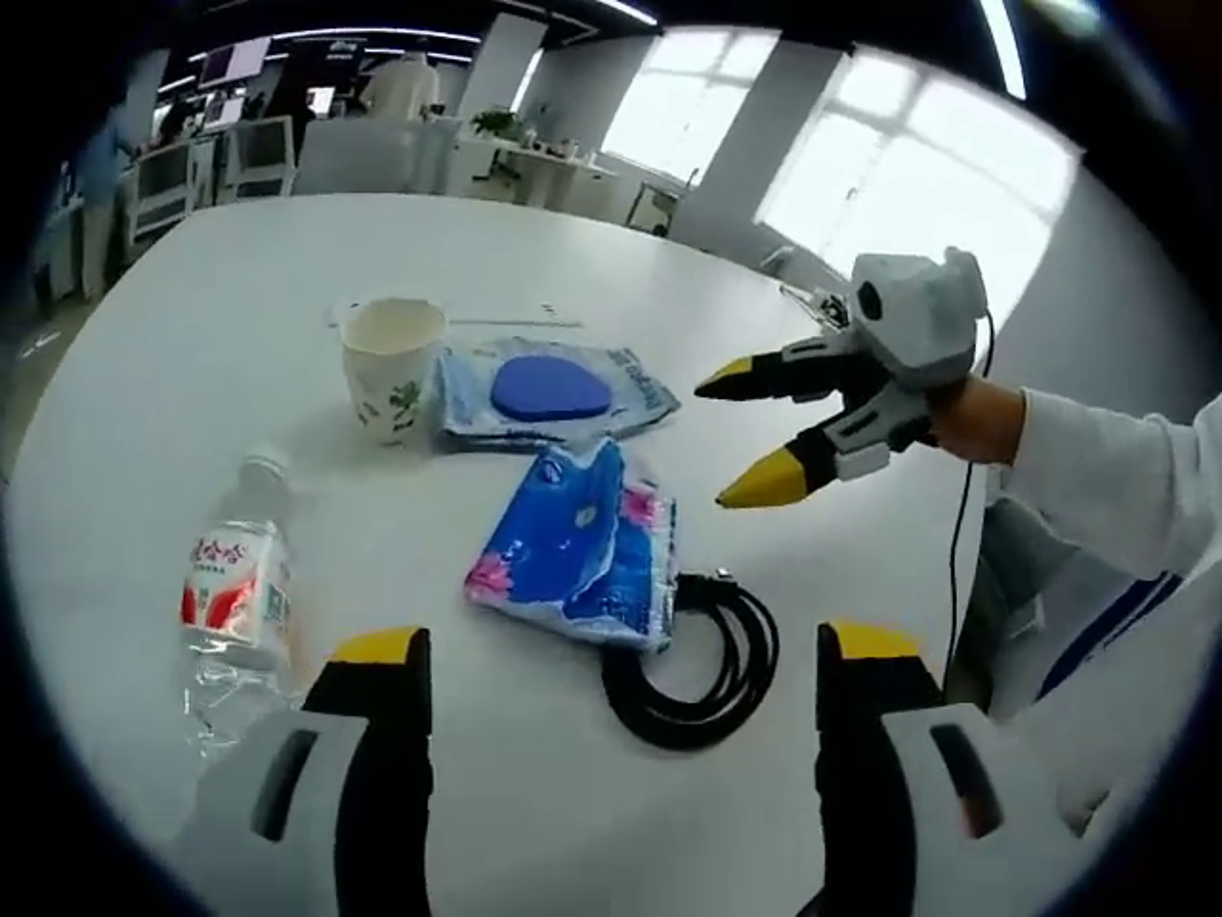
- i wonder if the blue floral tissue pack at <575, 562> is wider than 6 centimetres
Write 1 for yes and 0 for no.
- 1
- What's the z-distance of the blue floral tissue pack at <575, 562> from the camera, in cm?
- Looks like 21.0 centimetres.
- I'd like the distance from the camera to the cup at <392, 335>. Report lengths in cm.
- Maybe 21.5 centimetres.
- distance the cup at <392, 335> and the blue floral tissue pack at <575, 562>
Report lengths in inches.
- Just about 7.0 inches.
